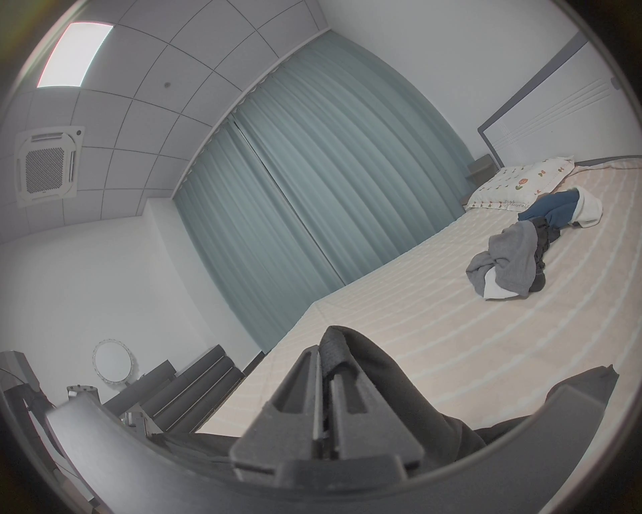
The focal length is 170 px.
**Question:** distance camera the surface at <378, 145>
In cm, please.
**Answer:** 133.5 centimetres.

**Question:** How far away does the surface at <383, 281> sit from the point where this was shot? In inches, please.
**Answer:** 38.4 inches.

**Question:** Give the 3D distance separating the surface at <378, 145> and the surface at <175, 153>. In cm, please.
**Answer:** 246.6 centimetres.

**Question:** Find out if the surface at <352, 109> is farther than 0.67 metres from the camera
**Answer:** Yes.

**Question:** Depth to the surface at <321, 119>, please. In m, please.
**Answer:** 1.411 metres.

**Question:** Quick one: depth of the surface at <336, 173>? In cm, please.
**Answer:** 149.2 centimetres.

